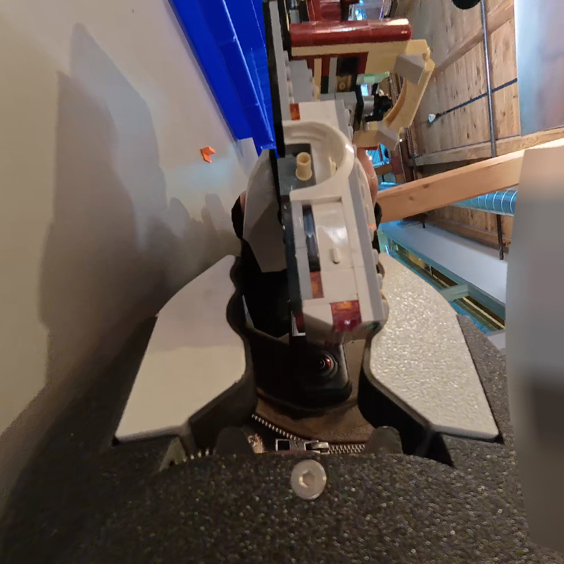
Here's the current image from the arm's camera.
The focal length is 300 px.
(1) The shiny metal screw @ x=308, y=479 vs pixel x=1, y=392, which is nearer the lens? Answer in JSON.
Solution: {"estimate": "shiny metal screw @ x=308, y=479"}
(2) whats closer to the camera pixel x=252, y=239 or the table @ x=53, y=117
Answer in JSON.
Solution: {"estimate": "table @ x=53, y=117"}
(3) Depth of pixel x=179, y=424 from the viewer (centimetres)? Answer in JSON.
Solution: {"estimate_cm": 6.4}
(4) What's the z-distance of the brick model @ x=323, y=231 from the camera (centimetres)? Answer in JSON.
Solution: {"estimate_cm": 8.9}
